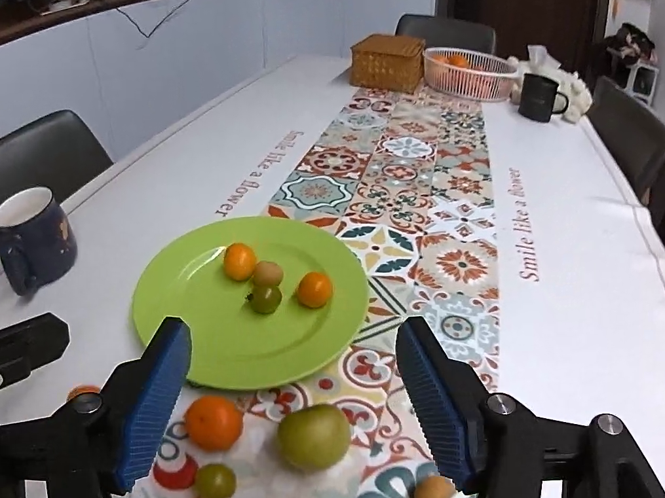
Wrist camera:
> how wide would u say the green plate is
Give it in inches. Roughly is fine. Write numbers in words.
nine inches
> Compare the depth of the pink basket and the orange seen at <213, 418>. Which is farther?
the pink basket
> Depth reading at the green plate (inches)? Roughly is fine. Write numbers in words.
thirteen inches
